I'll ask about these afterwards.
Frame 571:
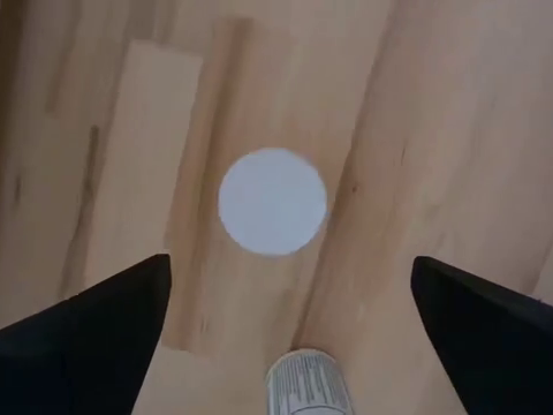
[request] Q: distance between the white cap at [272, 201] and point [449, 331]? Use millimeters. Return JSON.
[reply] {"answer_mm": 83}
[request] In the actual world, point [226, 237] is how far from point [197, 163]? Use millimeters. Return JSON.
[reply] {"answer_mm": 48}
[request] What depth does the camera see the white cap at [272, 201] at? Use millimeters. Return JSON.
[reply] {"answer_mm": 154}
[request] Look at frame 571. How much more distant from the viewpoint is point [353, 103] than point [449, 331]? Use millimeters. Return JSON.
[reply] {"answer_mm": 123}
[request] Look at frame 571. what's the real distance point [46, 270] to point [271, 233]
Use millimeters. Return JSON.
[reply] {"answer_mm": 157}
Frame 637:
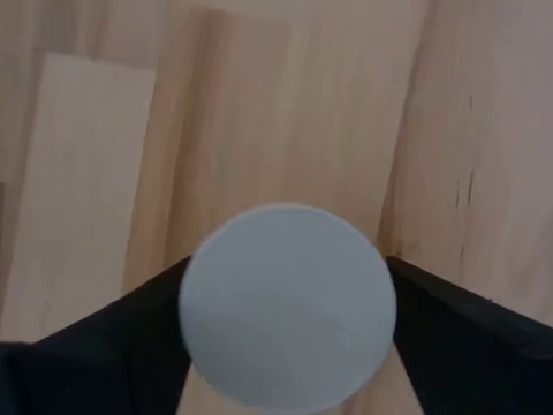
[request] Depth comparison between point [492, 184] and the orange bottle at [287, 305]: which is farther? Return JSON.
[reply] {"answer": "point [492, 184]"}
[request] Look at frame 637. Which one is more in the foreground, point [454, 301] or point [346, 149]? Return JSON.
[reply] {"answer": "point [454, 301]"}
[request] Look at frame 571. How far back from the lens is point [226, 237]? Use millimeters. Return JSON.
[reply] {"answer_mm": 225}
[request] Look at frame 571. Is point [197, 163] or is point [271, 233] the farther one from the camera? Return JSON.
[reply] {"answer": "point [197, 163]"}
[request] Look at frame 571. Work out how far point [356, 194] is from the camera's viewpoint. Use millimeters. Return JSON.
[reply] {"answer_mm": 223}
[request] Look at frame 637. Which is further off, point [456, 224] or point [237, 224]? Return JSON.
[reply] {"answer": "point [456, 224]"}
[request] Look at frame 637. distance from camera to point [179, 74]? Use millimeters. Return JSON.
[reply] {"answer_mm": 137}
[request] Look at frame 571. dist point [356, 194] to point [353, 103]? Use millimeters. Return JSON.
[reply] {"answer_mm": 52}
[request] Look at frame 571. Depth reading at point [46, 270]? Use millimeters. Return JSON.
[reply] {"answer_mm": 223}
